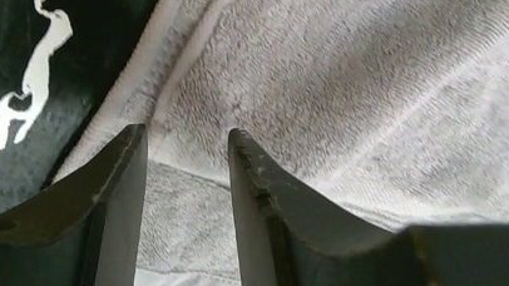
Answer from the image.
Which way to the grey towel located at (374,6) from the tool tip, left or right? right
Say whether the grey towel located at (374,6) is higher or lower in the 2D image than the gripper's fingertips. higher
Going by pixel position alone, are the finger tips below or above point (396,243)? above
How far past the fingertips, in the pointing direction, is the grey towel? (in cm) 5cm
